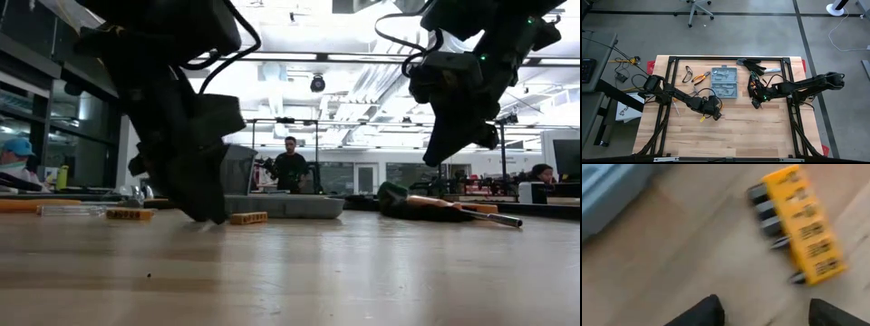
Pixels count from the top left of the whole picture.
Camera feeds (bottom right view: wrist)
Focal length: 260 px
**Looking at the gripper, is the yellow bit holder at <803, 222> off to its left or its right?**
Right

